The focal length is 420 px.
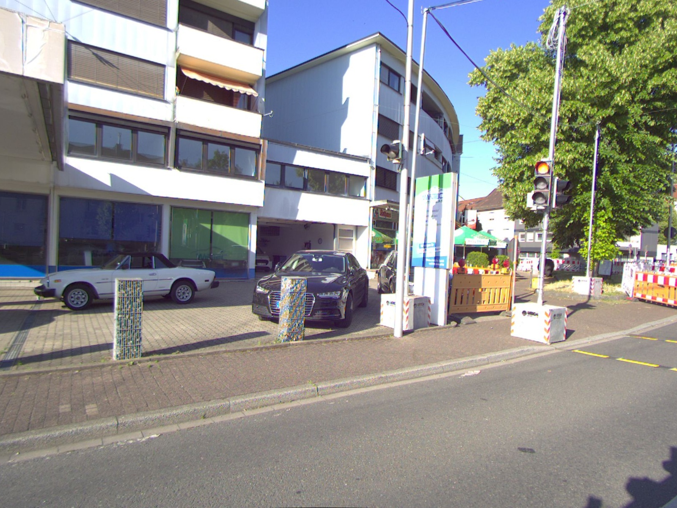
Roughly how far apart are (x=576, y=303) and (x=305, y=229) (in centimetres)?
1499

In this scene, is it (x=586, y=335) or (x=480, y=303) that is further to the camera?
(x=480, y=303)

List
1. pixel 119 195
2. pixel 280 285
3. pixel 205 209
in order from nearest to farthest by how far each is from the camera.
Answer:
pixel 280 285 < pixel 119 195 < pixel 205 209

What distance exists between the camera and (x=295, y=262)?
33.2 ft

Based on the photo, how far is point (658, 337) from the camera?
27.7 feet

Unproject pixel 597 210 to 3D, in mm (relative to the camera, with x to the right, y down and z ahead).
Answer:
(10307, -1651, 16978)

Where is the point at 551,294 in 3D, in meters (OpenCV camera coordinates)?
(7.73, 1.40, 15.41)

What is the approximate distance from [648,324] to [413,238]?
251 inches

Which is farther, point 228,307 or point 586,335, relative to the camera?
point 228,307

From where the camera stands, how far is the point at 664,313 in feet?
39.2

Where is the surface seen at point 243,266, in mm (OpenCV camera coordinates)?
(-4132, 497, 18003)

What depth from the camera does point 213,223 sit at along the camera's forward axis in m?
17.2

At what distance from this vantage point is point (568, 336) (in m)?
8.29

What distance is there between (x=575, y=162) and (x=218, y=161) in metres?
16.5

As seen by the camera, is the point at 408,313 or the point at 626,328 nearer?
the point at 408,313

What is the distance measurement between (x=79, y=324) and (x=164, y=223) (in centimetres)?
943

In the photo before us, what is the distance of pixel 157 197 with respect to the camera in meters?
15.9

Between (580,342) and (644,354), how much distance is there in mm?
999

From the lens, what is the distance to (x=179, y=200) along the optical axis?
16370 mm

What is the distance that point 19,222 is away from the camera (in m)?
13.6

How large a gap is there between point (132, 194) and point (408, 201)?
11.6 metres

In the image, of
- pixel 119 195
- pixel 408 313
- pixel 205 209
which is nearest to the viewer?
pixel 408 313

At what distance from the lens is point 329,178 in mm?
23349
